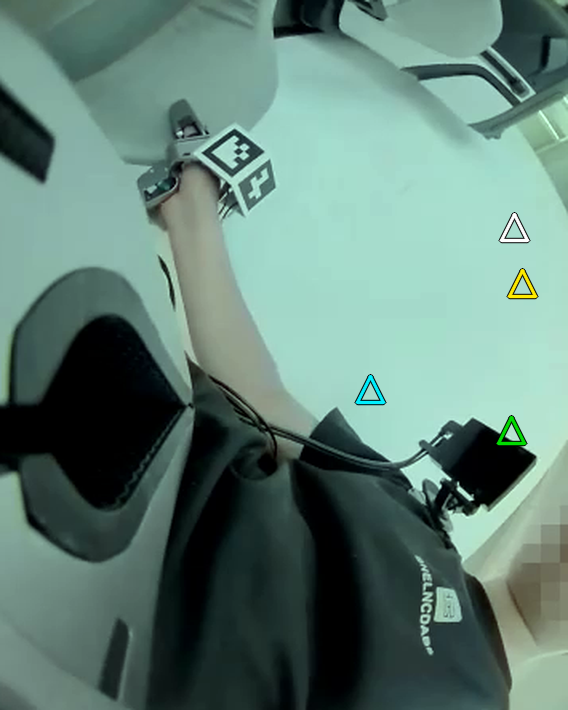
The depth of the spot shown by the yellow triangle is 0.919 m.
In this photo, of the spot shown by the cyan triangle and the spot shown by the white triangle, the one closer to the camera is the spot shown by the cyan triangle.
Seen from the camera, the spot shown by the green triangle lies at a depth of 0.846 m.
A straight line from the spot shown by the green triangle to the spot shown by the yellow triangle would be 0.783 m long.
